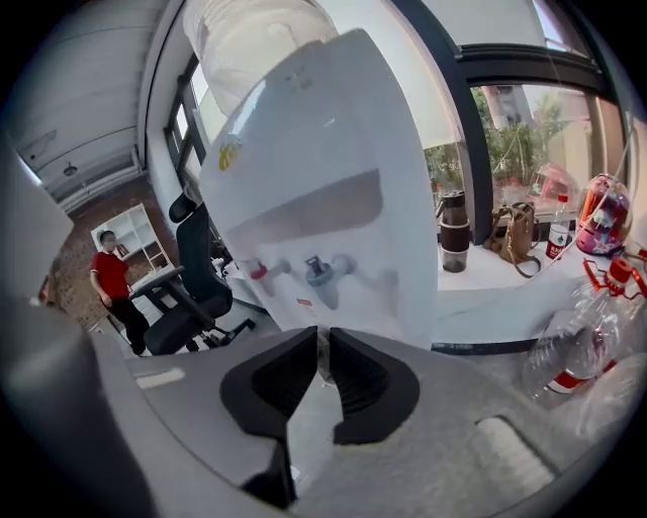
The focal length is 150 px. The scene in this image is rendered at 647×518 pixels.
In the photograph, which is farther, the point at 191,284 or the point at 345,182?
the point at 191,284

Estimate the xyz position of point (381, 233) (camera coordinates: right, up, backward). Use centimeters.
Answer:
(3.8, 1.5, -9.7)

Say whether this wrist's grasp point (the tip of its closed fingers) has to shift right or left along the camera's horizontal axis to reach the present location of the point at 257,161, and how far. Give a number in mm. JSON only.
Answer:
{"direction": "left", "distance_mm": 47}

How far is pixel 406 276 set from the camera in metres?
0.105

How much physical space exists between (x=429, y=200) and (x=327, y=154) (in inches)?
2.55

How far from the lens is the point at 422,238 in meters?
0.085

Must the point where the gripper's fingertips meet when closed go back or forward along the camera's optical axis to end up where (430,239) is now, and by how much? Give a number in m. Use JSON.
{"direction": "back", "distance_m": 0.024}

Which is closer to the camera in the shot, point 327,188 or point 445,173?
point 327,188

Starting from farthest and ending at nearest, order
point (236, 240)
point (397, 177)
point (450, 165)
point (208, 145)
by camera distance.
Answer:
point (208, 145) > point (450, 165) > point (236, 240) > point (397, 177)

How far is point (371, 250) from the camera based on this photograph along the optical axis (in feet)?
0.368

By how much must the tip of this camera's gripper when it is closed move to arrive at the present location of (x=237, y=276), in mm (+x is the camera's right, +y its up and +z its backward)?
(-728, -129, -1070)

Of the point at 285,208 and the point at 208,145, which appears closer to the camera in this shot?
the point at 285,208

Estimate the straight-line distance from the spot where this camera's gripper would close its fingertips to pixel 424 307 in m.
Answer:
0.091

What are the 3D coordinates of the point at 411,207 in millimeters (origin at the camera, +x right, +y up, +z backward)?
(50, 27, -78)

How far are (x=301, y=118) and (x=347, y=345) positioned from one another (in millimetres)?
138

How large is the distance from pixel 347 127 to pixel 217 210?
19.8cm

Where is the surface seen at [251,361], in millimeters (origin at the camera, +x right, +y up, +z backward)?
(-31, -46, -54)

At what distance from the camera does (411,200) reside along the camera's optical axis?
0.250 ft

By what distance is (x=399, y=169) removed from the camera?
0.230 ft

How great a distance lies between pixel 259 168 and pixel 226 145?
0.052 metres

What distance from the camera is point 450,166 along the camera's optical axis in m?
0.480

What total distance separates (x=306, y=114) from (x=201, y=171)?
0.182 metres

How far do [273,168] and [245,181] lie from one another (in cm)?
4.2

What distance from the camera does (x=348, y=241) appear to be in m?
0.119

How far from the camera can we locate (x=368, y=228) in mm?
101

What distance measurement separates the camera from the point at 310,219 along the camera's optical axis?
0.119m

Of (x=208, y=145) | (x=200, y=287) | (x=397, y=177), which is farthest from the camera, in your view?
(x=208, y=145)
